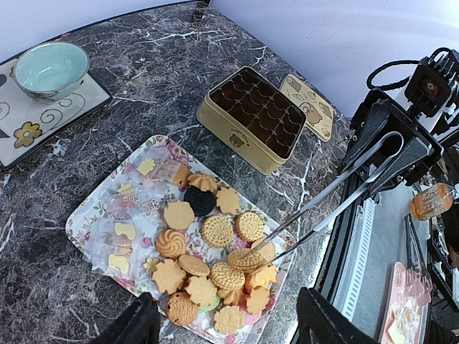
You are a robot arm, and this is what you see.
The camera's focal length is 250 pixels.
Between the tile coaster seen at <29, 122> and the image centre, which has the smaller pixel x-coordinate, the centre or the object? the object
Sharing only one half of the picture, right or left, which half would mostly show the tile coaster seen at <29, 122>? left
